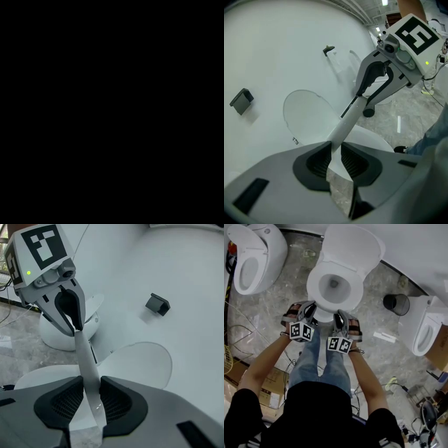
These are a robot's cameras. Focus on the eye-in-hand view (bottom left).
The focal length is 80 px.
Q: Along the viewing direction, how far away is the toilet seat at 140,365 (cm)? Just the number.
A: 41.8
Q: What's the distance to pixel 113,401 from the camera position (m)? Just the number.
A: 0.071
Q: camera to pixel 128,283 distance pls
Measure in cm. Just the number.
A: 99.4
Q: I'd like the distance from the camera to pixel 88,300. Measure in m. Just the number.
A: 0.937
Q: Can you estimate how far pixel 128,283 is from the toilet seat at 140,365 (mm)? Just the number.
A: 1037
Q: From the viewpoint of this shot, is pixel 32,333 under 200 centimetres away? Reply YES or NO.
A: YES.
